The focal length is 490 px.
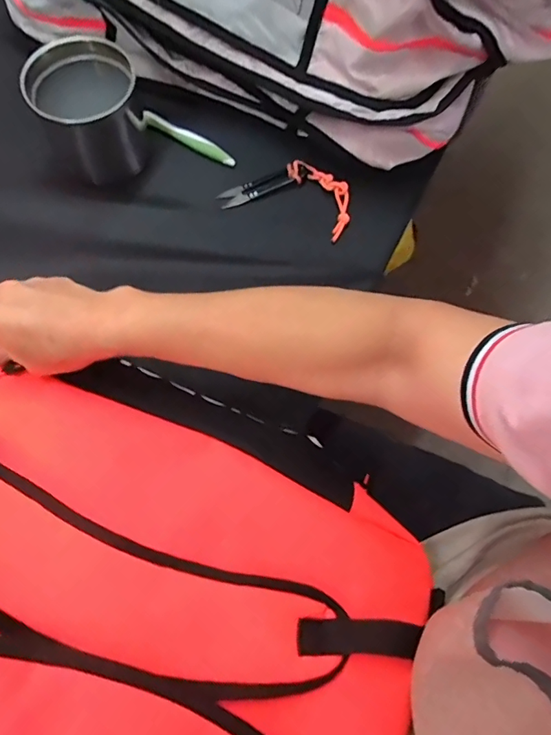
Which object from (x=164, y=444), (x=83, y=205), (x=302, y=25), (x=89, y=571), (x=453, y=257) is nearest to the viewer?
(x=89, y=571)

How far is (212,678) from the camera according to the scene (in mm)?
316

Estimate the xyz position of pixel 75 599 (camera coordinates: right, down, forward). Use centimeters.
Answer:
(-12.8, 14.9, 31.0)

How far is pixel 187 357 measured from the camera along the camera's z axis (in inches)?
13.76

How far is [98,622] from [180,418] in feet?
0.510

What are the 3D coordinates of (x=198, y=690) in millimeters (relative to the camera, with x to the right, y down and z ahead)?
(-50, 209, 312)

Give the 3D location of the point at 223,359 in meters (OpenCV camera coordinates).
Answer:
(-0.037, -0.006, 0.348)

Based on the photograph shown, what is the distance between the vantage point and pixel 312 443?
16.86 inches

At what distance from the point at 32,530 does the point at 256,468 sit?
0.166m

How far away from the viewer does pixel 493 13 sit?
45.6 centimetres

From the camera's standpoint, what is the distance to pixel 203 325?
1.109 ft

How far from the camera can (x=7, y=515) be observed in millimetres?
326

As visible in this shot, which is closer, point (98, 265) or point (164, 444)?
point (164, 444)

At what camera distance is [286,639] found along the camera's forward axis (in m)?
0.344

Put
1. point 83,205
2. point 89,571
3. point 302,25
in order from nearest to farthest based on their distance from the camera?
point 89,571 → point 302,25 → point 83,205

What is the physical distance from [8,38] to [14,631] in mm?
632

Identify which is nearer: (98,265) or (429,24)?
(429,24)

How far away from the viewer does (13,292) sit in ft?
1.159

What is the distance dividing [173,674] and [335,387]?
0.710ft

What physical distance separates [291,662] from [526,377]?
25.0 centimetres

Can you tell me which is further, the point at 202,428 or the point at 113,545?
the point at 202,428

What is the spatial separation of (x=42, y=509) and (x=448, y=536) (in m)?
0.366

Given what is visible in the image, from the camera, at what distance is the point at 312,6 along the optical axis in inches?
17.75
